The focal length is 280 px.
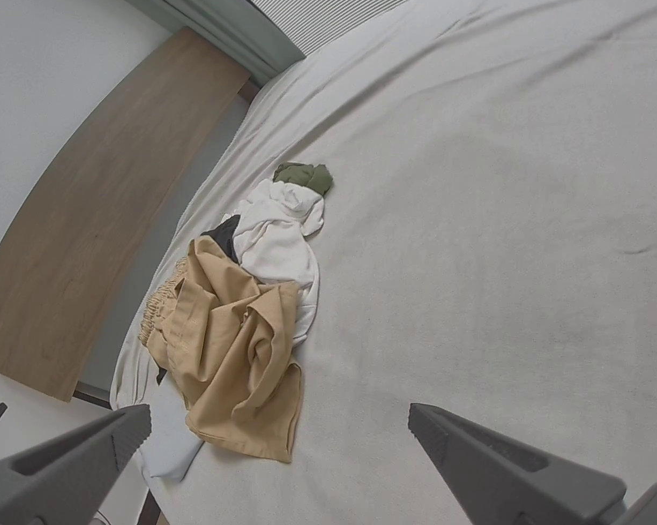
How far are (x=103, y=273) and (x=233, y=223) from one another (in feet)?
1.789

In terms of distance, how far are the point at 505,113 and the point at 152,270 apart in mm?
977

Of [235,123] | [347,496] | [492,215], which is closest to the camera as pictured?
[347,496]

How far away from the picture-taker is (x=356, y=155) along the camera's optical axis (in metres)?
0.433

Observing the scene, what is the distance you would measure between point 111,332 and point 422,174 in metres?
0.944

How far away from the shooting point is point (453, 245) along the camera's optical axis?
0.265 metres

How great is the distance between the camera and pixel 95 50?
0.674 m

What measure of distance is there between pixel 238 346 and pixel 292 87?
91.1 centimetres

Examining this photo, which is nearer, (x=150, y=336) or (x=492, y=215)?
(x=492, y=215)

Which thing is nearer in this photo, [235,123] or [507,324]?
[507,324]

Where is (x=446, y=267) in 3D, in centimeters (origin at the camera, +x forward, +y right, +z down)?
(26.0, 11.2, 0.4)

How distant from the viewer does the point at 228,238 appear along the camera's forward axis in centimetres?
47.8

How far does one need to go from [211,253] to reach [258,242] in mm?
73

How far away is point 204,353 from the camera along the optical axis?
0.282 m

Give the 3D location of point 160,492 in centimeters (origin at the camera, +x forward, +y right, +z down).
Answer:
(31.6, -25.9, 38.2)

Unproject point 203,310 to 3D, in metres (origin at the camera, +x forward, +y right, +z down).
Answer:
(0.294, -0.142, 0.055)

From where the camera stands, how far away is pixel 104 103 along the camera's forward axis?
67.9 cm

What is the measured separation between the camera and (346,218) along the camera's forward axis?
377 millimetres

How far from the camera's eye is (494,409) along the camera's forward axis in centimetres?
17.8

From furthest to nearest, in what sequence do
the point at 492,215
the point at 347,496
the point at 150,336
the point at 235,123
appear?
the point at 235,123 > the point at 150,336 > the point at 492,215 > the point at 347,496

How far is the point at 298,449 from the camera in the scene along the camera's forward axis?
249 mm

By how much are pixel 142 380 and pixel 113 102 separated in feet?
3.028

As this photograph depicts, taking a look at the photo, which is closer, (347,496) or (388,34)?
(347,496)
